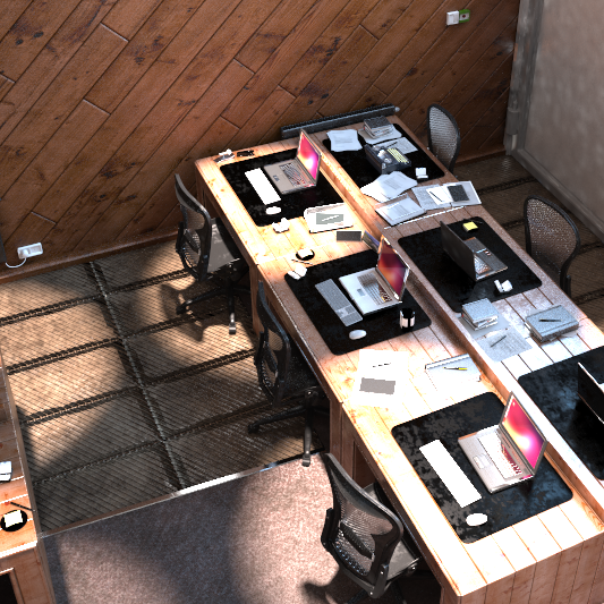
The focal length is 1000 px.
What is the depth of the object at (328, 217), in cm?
714.8
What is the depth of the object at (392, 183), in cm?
754.1
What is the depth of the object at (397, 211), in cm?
727.6
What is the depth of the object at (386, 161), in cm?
775.4
